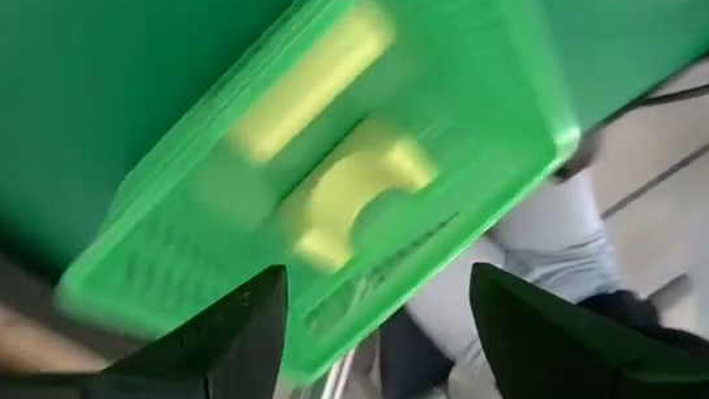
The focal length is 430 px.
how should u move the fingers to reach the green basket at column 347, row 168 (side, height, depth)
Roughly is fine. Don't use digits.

left: one centimetre, up: one centimetre, forward: eight centimetres

